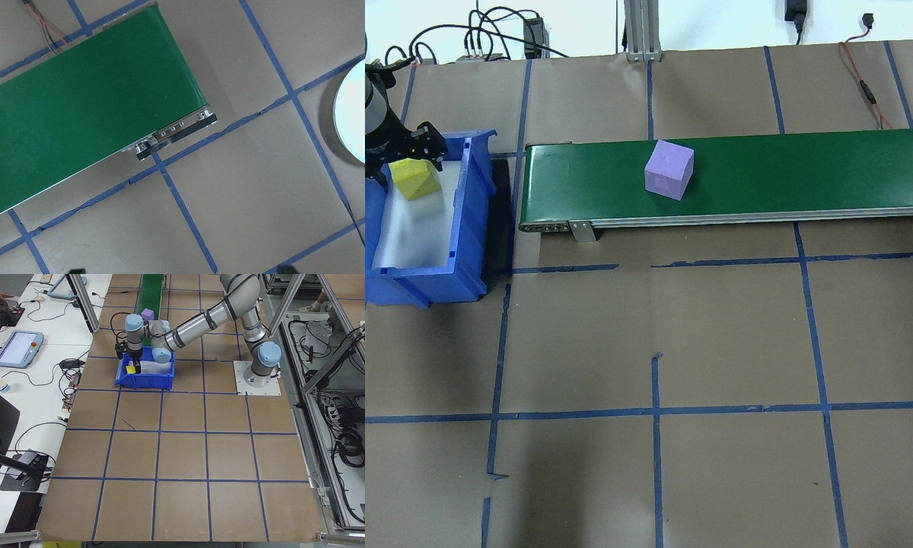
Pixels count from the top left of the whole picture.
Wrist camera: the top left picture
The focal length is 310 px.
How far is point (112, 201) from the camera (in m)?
0.48
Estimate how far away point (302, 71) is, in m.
0.48
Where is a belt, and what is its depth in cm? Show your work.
Position in the image: (54, 127)
Endpoints: (24, 73), (74, 173)
Size in pixels = sqrt((74 - 24)^2 + (173 - 73)^2) = 112 px
Actual size ≈ 13.9 cm
Depth = focal length * actual size / size in pixels = 310 * 13.9 / 112 = 38.5 cm
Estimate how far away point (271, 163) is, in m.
0.49
